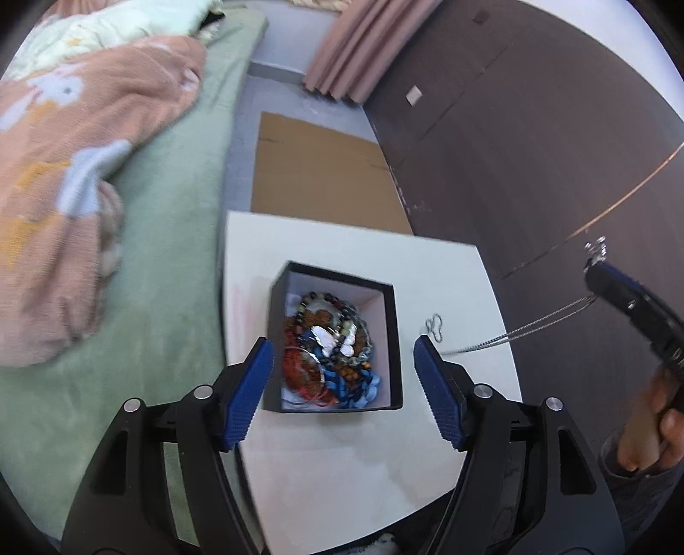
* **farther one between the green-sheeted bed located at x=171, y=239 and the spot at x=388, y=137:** spot at x=388, y=137
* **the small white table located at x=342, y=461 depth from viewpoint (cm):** 20.4
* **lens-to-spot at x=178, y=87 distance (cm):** 28.2
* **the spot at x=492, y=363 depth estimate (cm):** 35.8
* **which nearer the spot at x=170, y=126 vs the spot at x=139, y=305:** spot at x=139, y=305
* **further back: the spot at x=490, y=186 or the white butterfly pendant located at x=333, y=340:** spot at x=490, y=186
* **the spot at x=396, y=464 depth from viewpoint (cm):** 22.3
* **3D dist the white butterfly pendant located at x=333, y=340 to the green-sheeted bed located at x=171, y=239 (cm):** 19.1
